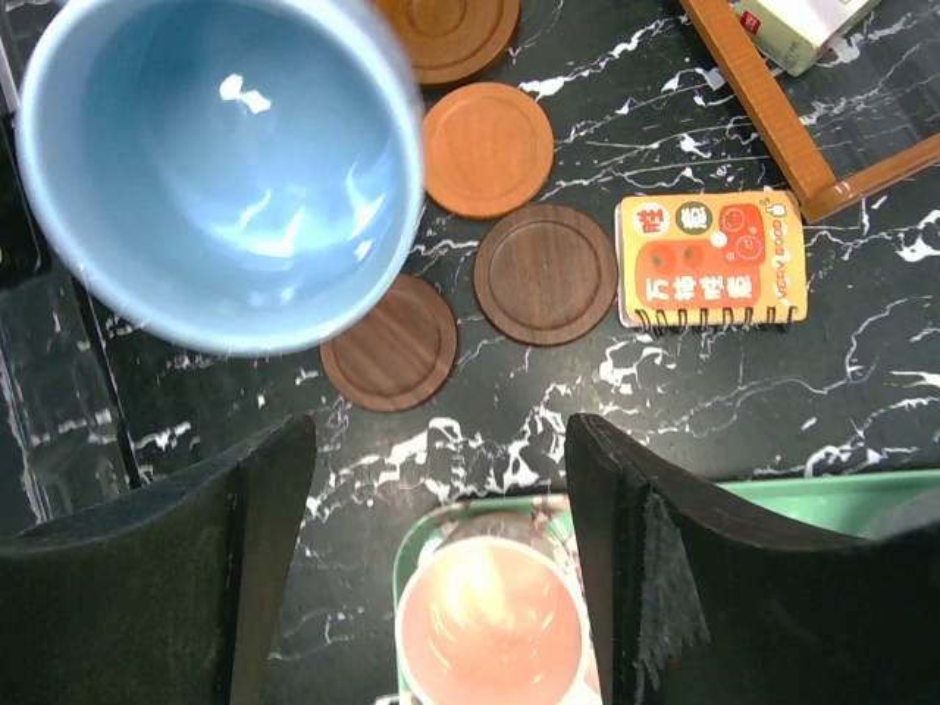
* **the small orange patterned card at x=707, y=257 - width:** 0.11 meters.
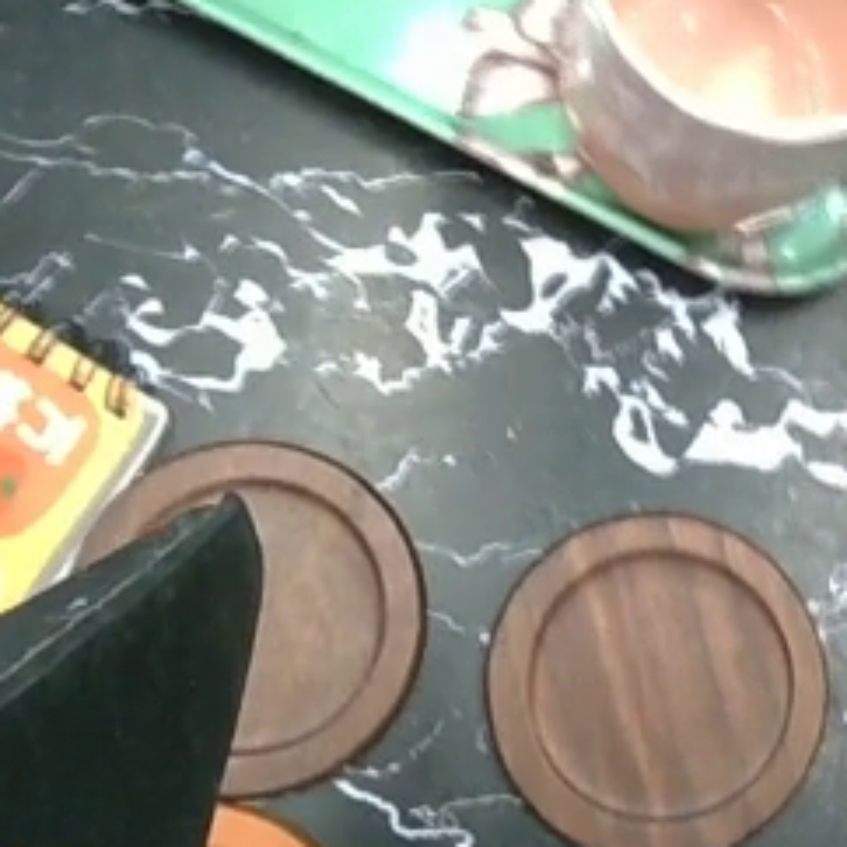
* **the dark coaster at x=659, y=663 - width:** 0.09 meters.
